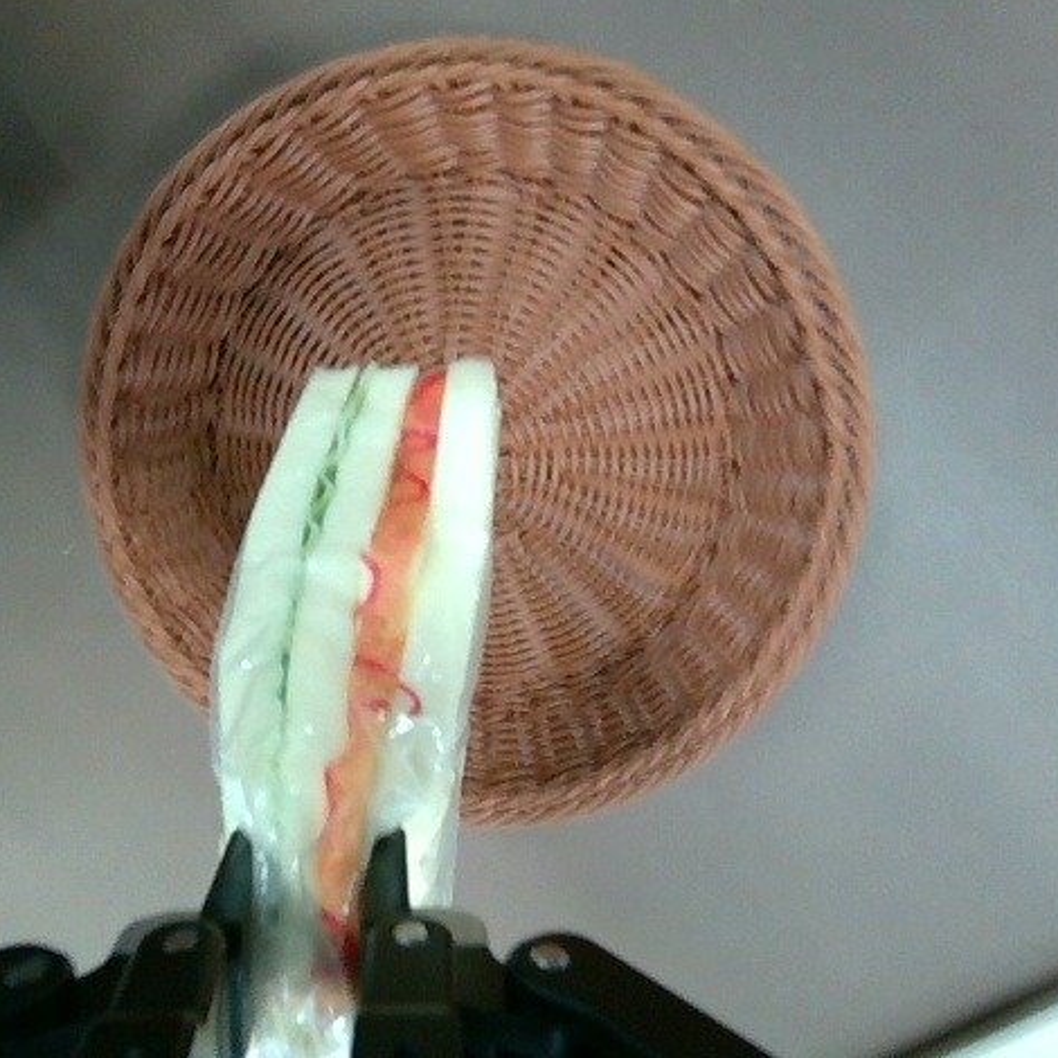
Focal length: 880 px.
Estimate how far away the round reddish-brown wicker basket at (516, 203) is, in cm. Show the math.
Actual size ≈ 28.4 cm
Opposite edges: (117, 259), (845, 571)
Apparent size = √((845 - 117)² + (571 - 259)²) = 792 px
Depth = focal length × actual size / apparent size = 880 × 28.4 / 792 = 31.6 cm
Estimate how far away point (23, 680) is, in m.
0.442
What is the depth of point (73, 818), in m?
0.460
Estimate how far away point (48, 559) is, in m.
0.420
